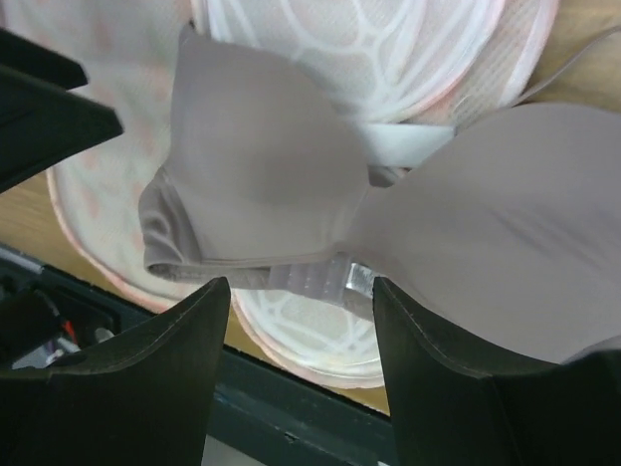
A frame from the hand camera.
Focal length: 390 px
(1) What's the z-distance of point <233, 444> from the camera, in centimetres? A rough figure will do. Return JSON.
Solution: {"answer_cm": 39}
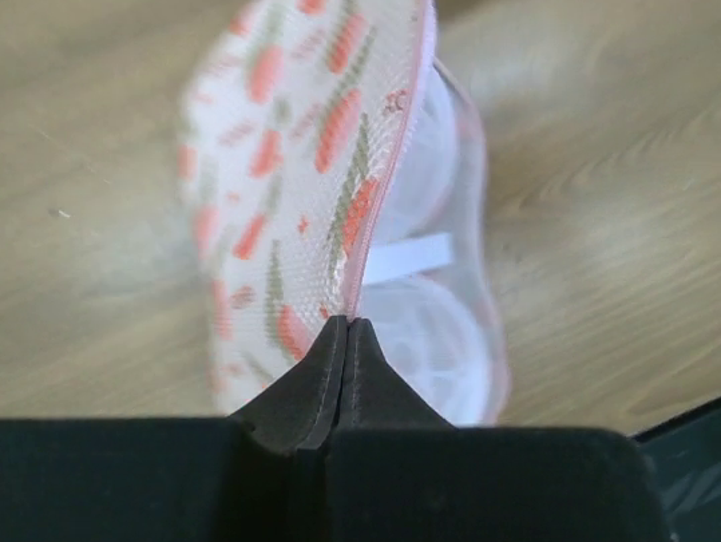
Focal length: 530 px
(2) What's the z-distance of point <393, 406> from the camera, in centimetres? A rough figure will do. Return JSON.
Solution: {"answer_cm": 9}
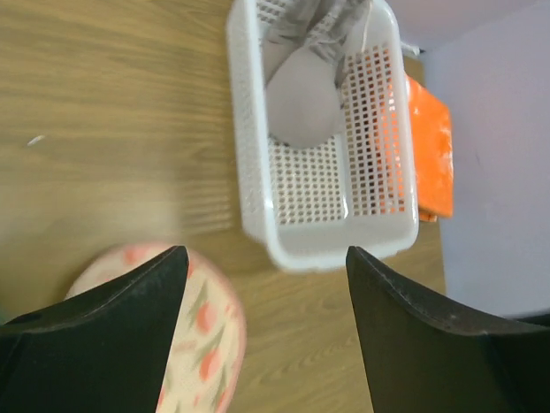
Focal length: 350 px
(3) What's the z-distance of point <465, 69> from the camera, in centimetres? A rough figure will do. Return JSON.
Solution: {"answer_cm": 73}
